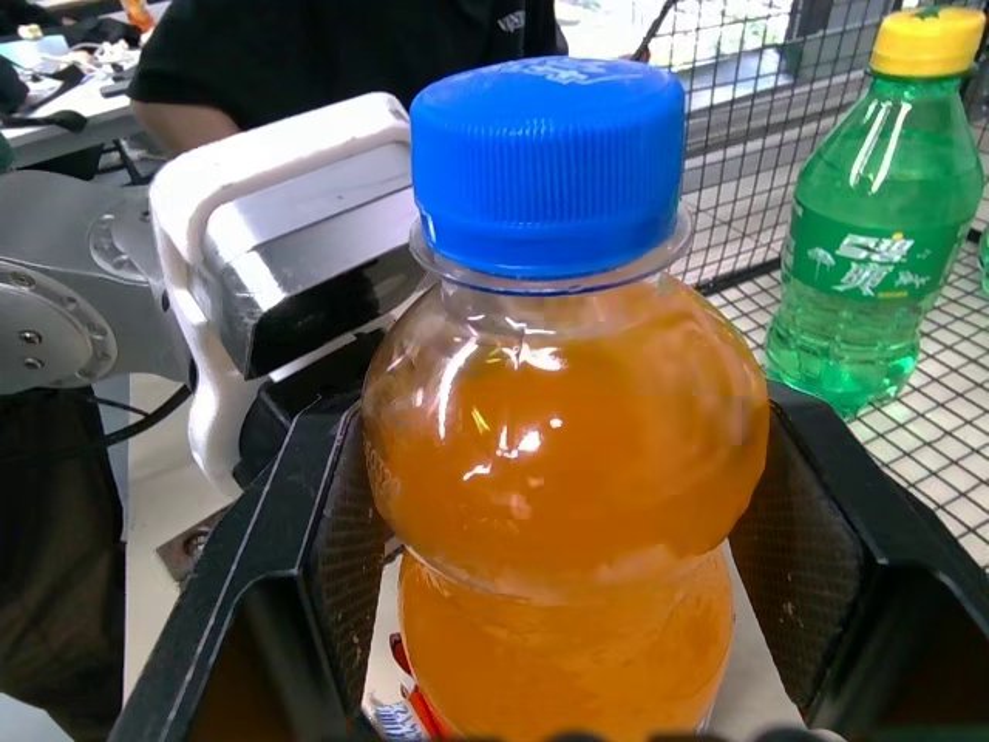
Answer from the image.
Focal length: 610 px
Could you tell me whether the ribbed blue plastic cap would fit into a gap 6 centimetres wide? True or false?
true

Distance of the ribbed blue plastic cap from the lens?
5.6 centimetres

